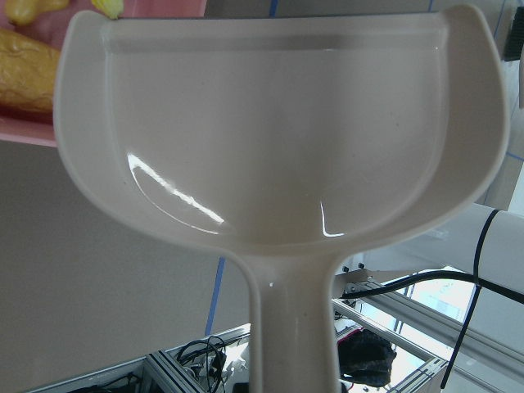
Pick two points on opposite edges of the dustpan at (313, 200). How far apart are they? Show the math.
True size ≈ 16.6 cm
Opposite edges: (94, 203), (475, 198)
Size in the image = √((475 - 94)² + (203 - 198)²) = 381 px
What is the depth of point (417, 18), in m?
0.21
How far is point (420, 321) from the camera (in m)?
0.73
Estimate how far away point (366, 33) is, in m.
0.21
